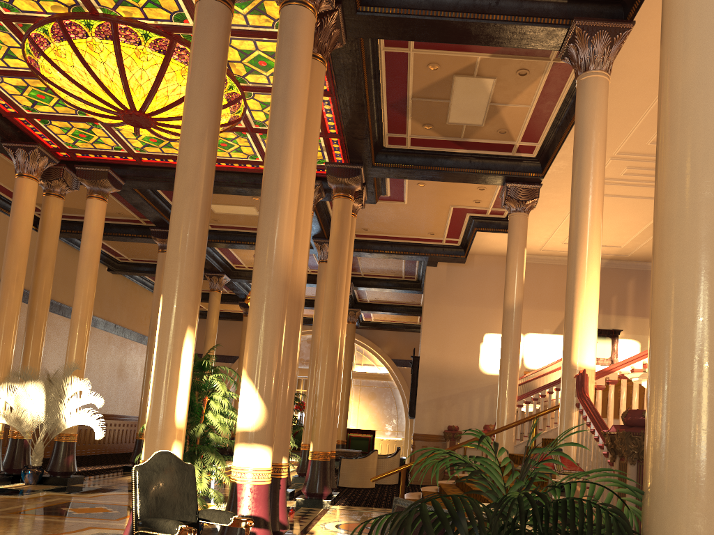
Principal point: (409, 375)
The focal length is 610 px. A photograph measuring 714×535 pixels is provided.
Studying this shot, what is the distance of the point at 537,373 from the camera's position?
45.2 feet

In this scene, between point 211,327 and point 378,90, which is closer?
point 378,90

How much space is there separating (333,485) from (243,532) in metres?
5.72

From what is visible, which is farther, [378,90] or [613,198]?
[613,198]

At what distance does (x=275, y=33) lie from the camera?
756 centimetres

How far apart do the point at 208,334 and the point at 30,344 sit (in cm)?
767

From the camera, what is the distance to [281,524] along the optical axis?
20.3 ft

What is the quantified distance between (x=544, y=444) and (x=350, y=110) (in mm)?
6204

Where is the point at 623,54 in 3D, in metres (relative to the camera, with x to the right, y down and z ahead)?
(2.74, -4.12, 7.78)

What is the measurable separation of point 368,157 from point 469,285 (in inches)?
271

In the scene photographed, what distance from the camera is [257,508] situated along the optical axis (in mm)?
5374

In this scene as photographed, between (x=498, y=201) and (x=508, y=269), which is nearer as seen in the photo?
(x=508, y=269)

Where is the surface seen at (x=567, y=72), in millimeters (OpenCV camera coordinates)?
(2098, -4016, 8038)

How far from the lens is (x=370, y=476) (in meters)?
13.9

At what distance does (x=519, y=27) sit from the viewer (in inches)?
267

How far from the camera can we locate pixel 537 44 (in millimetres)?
7045

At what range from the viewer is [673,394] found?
2104 millimetres

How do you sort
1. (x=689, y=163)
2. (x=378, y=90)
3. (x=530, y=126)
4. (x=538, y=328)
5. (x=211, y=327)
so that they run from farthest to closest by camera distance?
(x=211, y=327)
(x=538, y=328)
(x=530, y=126)
(x=378, y=90)
(x=689, y=163)

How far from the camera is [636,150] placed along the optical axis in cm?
1024

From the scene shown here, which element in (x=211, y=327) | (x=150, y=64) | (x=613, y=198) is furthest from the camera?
(x=211, y=327)

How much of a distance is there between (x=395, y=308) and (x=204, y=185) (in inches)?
692

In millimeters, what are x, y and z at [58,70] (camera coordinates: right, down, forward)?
(-4645, -4055, 8041)

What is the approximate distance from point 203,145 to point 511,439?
697cm
